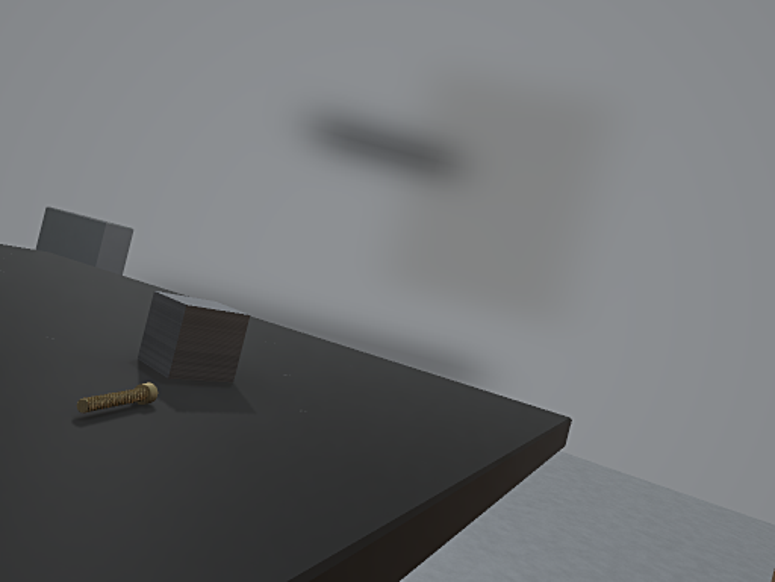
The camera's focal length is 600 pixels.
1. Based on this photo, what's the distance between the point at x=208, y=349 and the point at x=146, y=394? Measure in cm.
8 centimetres.
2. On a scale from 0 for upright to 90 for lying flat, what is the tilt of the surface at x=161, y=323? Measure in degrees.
0°.
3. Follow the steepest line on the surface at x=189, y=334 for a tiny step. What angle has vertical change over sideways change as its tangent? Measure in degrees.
90°.
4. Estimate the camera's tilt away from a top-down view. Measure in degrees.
89°.
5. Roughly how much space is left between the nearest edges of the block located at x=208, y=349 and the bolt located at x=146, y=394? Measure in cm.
5 centimetres.
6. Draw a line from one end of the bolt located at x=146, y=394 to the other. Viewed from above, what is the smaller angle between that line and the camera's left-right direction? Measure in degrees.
77°.
